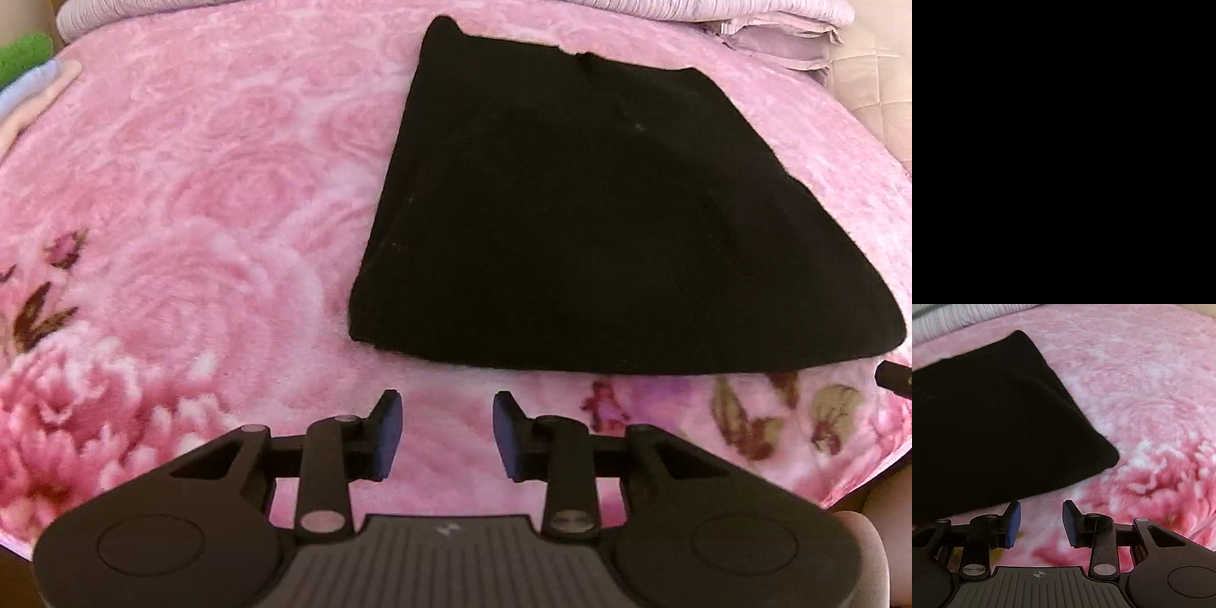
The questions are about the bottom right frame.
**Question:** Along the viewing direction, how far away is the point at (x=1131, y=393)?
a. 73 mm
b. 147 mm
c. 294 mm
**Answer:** c.

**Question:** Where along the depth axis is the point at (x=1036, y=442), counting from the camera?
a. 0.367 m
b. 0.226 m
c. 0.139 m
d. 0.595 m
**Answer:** b.

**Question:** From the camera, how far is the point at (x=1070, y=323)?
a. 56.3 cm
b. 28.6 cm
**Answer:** a.

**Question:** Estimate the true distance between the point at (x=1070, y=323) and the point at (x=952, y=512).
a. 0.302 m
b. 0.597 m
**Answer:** b.

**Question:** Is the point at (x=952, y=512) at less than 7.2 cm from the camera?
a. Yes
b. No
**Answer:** b.

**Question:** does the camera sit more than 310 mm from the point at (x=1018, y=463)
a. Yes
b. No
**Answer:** b.

